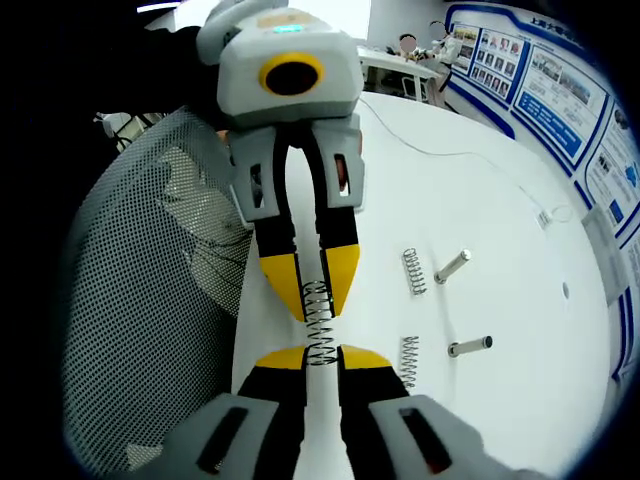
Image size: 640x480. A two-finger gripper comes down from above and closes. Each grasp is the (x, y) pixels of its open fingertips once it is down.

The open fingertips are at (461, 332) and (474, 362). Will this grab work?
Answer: Yes

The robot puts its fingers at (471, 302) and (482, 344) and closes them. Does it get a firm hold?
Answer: No

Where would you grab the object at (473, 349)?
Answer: [[462, 325], [473, 367]]

